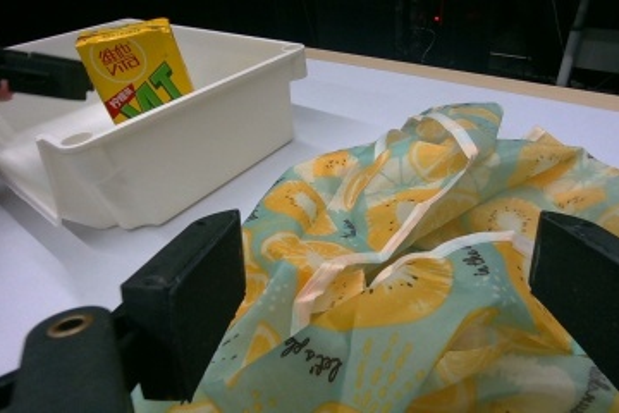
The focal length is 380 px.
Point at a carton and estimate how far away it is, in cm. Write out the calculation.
Position in the image: (136, 71)
Edges: (92, 81), (175, 46)
Size in pixels = √((175 - 92)² + (81 - 46)²) = 90 px
Actual size ≈ 6.5 cm
Depth = focal length · actual size / size in pixels = 380 · 6.5 / 90 = 27.4 cm
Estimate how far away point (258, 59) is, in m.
0.34
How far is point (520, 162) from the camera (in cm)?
20.7
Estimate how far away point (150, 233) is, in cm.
26.1
